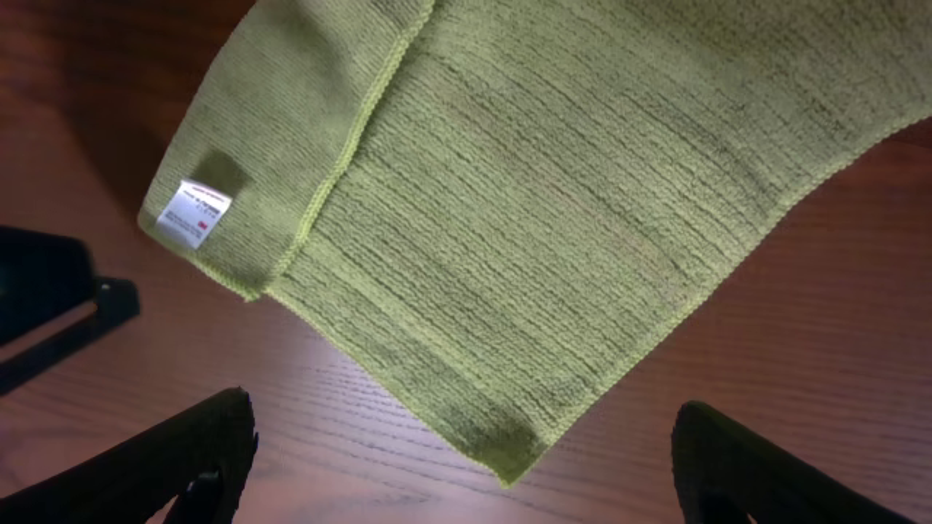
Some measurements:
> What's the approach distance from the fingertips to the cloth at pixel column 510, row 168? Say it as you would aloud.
five inches
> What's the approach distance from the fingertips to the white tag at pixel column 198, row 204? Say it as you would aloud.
five inches
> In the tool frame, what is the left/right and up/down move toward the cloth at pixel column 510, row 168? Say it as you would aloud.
one inch right; one inch up
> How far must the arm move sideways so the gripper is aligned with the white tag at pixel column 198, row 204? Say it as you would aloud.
five inches left
